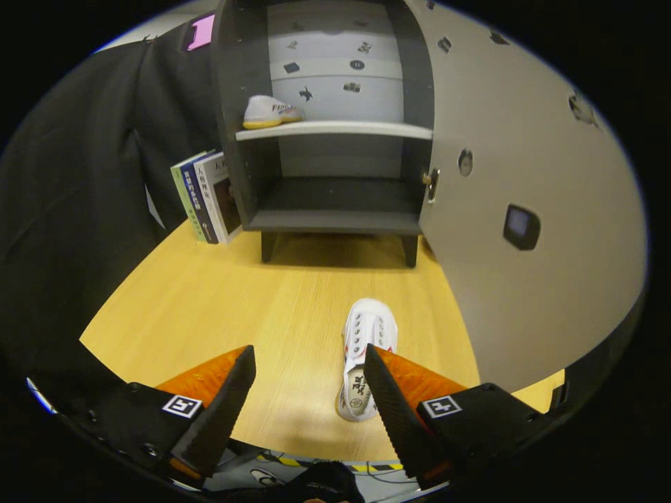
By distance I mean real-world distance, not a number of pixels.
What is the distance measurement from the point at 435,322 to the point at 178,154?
967 millimetres

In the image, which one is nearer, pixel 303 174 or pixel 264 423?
pixel 264 423

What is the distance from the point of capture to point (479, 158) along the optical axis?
0.183 metres

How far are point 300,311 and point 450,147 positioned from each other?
1.244 feet

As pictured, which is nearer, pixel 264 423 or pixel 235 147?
pixel 264 423

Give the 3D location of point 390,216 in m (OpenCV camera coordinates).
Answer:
(0.107, -0.078, 0.430)

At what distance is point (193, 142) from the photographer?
60.3 centimetres

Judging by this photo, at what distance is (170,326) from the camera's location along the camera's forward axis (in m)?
0.348

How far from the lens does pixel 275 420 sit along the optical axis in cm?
22.9

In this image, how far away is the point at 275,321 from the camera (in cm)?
37.0

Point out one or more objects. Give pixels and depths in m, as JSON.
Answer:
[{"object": "shelf", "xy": [336, 130], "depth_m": 0.299}, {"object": "table", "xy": [296, 326], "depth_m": 0.361}]

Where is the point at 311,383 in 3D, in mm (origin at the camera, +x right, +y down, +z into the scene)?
(-31, 220, 279)

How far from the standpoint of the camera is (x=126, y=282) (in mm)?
441

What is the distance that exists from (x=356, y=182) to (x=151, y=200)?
0.860 meters

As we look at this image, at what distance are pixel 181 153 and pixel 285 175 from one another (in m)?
0.446

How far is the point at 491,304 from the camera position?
6.93 inches

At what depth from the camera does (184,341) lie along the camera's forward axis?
324 mm

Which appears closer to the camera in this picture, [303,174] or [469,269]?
[469,269]
